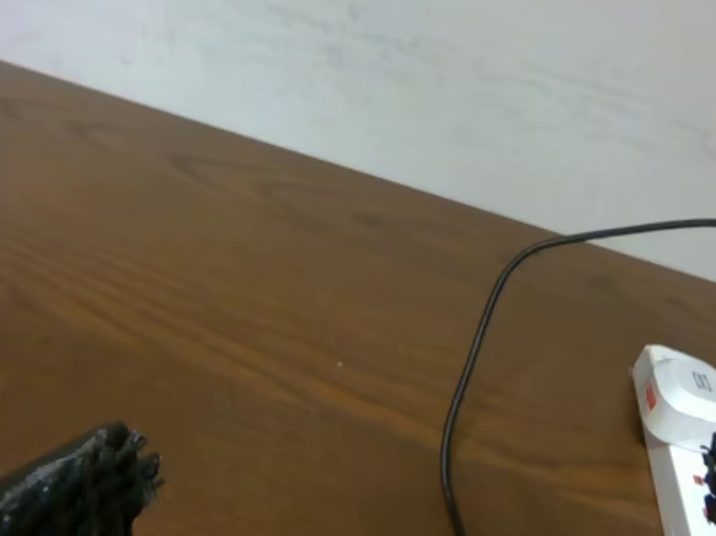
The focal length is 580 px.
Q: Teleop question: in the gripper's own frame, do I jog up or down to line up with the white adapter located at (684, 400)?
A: Down.
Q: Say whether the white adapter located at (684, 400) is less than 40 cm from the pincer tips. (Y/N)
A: Y.
